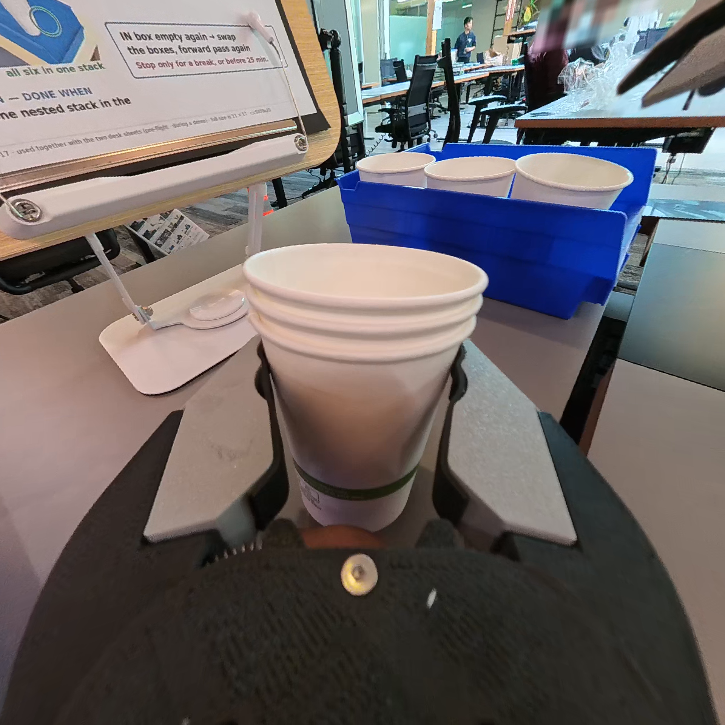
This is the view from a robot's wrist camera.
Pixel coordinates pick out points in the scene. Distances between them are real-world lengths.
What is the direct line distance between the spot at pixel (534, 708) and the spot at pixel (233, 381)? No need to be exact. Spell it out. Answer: Four inches
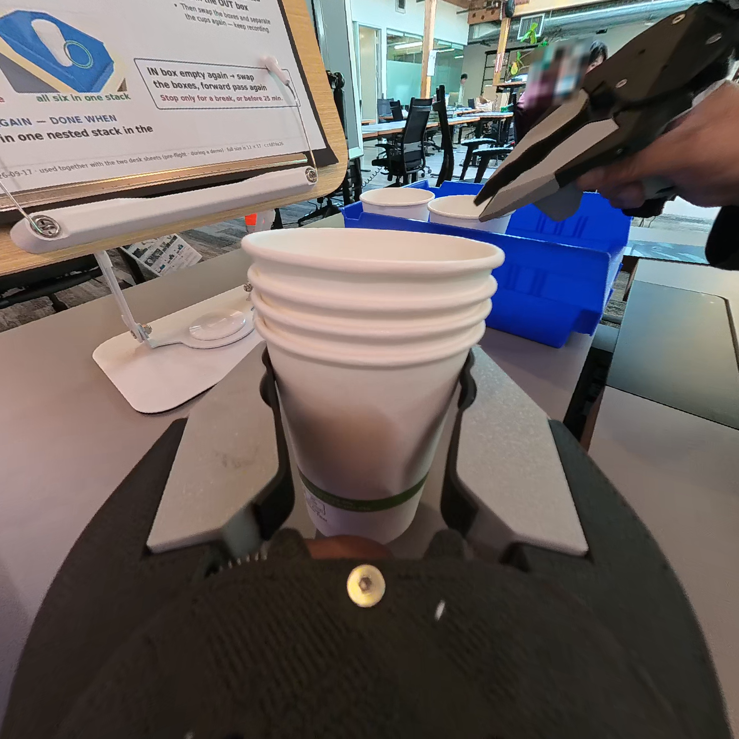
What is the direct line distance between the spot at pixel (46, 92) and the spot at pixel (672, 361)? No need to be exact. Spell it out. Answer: Twenty inches
